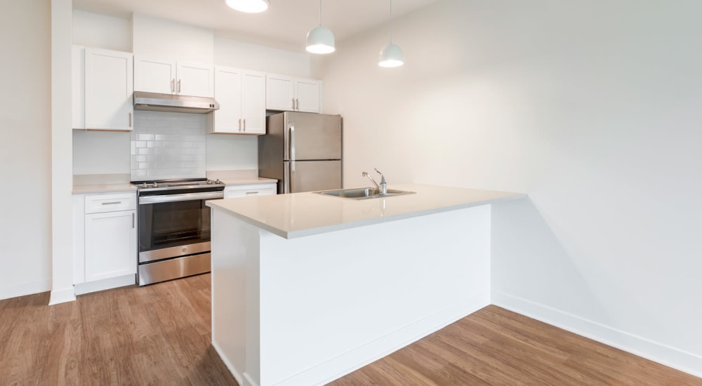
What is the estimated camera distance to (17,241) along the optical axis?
10.6 ft

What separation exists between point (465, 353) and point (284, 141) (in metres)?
2.82

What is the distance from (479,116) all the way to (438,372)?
1995mm

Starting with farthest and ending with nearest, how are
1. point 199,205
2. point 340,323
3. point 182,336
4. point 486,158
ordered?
point 199,205 > point 486,158 > point 182,336 > point 340,323

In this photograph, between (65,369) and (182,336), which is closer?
(65,369)

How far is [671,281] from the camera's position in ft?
7.24

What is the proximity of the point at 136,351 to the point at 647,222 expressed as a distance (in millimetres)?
3238

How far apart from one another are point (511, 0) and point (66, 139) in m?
3.72

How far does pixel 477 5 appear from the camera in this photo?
10.1 feet

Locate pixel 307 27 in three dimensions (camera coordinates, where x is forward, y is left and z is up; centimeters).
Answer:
(405, 47, 180)

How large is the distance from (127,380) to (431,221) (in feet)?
6.64

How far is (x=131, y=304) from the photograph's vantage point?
3051 millimetres

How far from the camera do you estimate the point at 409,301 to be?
2461 mm

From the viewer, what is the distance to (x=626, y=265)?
237cm

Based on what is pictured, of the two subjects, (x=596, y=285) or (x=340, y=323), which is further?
(x=596, y=285)

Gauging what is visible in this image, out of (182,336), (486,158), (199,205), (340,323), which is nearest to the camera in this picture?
(340,323)

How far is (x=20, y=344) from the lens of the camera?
237cm

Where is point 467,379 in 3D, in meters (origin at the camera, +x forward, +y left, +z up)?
(2.06, -0.64, -1.03)

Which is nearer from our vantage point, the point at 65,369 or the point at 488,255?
the point at 65,369

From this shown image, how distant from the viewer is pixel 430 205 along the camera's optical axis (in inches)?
89.6

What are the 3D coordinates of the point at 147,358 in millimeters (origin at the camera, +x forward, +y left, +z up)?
(2227, 1212, -991)

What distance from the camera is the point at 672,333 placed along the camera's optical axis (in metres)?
2.21

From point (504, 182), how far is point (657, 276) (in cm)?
112
